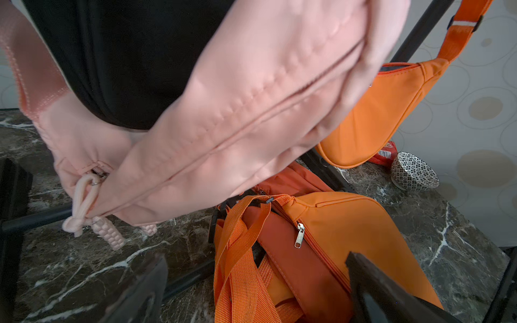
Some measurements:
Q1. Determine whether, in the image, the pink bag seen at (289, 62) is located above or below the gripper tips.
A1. above

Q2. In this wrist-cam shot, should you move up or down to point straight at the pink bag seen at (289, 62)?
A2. up

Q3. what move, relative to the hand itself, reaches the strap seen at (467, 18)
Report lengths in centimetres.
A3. 27.0 right; 13.7 up; 22.0 forward

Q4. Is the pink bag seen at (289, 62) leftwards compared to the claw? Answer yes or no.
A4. no

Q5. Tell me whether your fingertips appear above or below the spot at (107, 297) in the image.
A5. above

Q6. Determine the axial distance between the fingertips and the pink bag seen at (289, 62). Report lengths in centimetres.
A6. 1.1

